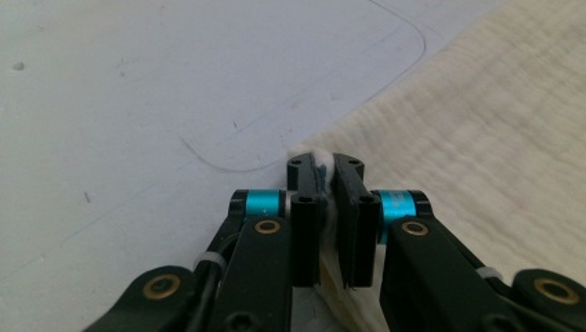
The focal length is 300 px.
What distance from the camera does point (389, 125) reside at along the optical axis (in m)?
0.14

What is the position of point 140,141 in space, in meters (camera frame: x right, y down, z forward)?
(-0.067, -0.010, 0.132)

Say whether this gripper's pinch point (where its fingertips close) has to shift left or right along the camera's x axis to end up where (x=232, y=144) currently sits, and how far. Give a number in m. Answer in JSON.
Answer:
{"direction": "left", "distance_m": 0.037}

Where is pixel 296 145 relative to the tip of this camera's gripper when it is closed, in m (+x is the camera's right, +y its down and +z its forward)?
(-0.009, -0.015, 0.017)

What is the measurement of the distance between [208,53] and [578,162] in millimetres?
182

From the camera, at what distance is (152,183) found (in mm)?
121

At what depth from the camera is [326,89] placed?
0.488ft

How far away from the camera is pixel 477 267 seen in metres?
0.06

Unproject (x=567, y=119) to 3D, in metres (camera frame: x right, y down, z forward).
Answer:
(0.128, -0.021, 0.138)

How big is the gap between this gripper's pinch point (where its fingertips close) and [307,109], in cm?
4.4

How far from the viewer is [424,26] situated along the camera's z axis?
0.18 meters

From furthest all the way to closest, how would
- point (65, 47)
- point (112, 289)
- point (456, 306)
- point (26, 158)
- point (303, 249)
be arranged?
point (65, 47)
point (26, 158)
point (112, 289)
point (303, 249)
point (456, 306)

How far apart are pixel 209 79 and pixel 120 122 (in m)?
0.05

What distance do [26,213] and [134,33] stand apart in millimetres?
114

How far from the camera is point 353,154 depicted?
4.62 inches

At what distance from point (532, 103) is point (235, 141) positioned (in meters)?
0.14

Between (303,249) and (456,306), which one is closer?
(456,306)

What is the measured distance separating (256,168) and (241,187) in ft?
0.04

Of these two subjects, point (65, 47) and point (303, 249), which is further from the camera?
point (65, 47)

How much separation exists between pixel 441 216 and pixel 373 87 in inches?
2.77

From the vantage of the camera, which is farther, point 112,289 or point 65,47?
point 65,47

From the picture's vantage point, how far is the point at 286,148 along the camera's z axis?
13.0 centimetres

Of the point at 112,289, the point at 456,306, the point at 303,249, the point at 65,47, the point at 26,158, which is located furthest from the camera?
the point at 65,47

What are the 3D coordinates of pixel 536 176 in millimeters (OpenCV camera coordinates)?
(101, 5, 122)

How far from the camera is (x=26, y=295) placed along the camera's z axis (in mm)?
99

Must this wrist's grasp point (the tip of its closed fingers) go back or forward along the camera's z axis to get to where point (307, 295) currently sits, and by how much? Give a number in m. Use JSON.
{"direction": "back", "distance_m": 0.025}

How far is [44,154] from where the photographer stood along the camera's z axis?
5.11 inches
